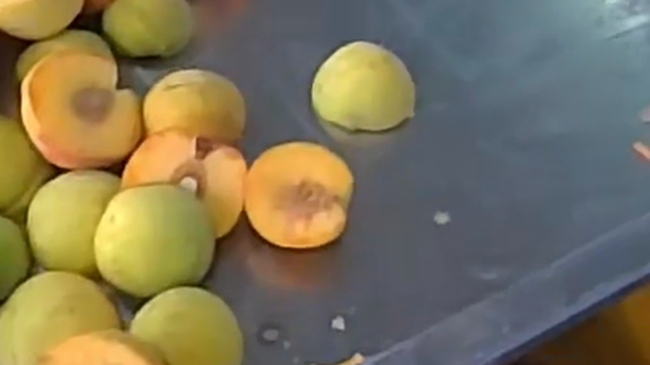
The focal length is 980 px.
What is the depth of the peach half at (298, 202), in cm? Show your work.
Opposite edges: (243, 192), (352, 192)
Real span ~ 5.9 cm
Apparent span = 352 - 243 = 109 px
Distance = focal length * real span / apparent span = 980 * 5.9 / 109 = 53.0 cm
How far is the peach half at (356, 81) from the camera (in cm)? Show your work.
Opposite edges: (310, 90), (415, 90)
Real span ~ 6.4 cm
Apparent span = 415 - 310 = 105 px
Distance = focal length * real span / apparent span = 980 * 6.4 / 105 = 59.7 cm
